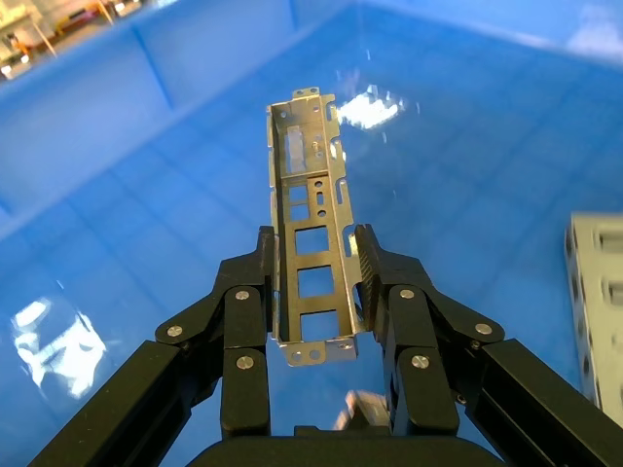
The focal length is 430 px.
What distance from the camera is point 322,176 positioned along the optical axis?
188 millimetres

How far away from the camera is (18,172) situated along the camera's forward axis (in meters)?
0.257

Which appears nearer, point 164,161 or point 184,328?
point 184,328

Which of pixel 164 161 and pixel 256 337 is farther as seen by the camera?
pixel 164 161

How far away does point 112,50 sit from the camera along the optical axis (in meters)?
0.260

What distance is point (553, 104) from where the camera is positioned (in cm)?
26.0

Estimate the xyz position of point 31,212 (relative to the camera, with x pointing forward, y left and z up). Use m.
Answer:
(0.275, 0.189, 0.014)

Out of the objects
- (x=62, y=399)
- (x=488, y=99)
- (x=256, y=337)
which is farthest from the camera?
(x=488, y=99)

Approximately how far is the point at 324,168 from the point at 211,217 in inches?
3.77

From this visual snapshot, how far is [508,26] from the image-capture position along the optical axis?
0.988ft

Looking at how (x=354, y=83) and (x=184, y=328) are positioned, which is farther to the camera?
(x=354, y=83)

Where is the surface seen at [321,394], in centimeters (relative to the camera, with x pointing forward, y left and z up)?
(18.0, -0.4, -6.9)

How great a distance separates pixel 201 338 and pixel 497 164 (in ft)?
0.642

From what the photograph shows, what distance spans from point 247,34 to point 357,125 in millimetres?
123

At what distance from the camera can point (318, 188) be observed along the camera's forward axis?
184 millimetres

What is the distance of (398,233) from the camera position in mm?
223

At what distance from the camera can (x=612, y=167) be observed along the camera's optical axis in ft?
0.739

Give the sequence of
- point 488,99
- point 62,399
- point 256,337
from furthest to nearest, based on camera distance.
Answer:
point 488,99
point 62,399
point 256,337

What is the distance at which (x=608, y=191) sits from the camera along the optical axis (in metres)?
0.217

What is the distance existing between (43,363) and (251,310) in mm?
166

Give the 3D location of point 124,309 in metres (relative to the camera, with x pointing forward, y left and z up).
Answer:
(0.224, 0.102, -0.042)

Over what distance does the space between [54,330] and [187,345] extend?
165mm

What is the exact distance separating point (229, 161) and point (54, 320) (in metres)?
0.141
